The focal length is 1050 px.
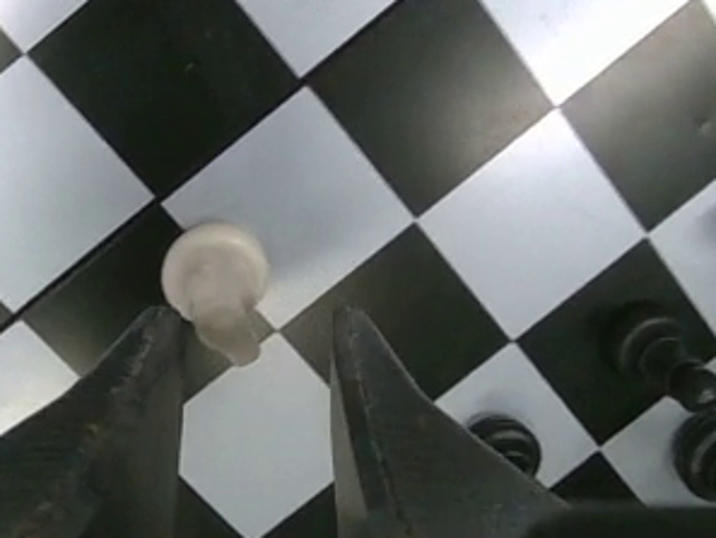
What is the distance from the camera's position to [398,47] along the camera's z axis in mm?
174

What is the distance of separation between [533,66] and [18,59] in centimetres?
8.7

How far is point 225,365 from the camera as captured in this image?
18.9cm

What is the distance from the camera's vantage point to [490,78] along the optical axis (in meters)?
0.180

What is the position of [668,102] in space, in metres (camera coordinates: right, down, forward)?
(0.056, -0.030, 0.188)

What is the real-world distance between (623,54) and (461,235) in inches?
1.67

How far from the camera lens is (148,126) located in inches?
6.71

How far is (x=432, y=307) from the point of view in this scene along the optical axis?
0.634 feet

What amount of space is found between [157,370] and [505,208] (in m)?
0.089

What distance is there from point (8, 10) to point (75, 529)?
10.8cm

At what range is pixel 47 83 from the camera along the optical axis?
0.165 metres

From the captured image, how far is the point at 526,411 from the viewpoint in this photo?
0.674ft

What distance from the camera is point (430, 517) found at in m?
0.077

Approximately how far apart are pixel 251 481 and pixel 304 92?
7.4cm

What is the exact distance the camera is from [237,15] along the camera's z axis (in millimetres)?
167

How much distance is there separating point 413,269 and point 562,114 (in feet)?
0.125

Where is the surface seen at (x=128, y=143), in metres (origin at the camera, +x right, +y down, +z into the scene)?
(-0.038, -0.021, 0.171)

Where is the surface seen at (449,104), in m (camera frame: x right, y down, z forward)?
(0.016, -0.028, 0.180)

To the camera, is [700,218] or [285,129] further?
[700,218]
